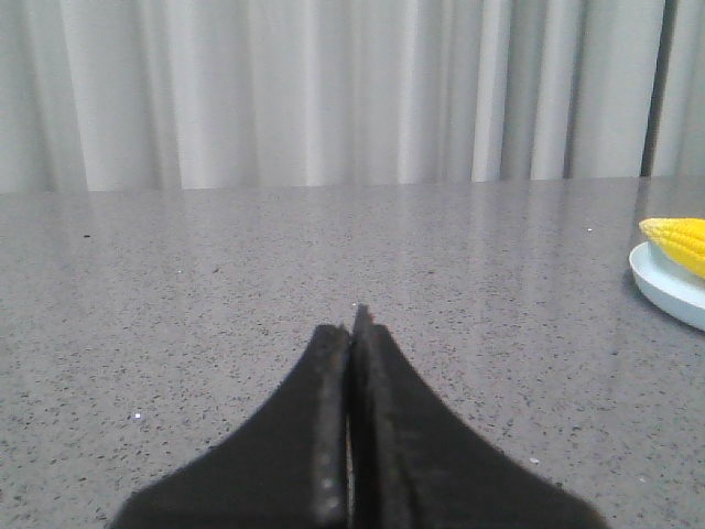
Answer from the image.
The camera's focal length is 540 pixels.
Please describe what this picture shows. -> A speckled grey surface with a yellow item on a pale dish at the right edge, a pale ridged backdrop behind, and a dark gripper in the foreground.
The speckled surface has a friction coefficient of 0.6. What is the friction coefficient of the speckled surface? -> It is 0.6.
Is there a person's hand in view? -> No, there isn't.
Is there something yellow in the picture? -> Yes, there is a yellow item at the right side.
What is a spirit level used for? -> It is used to check whether a surface is level or upright.
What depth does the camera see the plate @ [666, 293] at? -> Approx. 35.4 centimetres.
